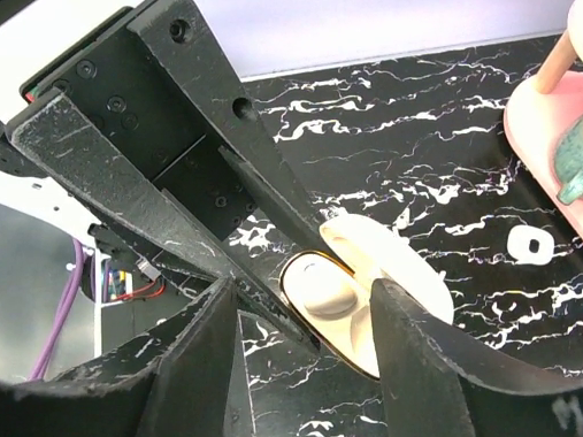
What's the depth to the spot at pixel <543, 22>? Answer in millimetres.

Roughly 701 mm from the viewpoint.

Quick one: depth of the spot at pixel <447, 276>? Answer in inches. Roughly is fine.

Estimated at 22 in.

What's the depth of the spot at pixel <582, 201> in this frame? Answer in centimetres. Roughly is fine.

The spot at pixel <582, 201> sits about 55 cm away.

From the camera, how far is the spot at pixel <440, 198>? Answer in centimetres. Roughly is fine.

Estimated at 59 cm.

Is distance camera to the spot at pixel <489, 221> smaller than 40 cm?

No.

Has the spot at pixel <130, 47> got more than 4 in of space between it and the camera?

Yes.

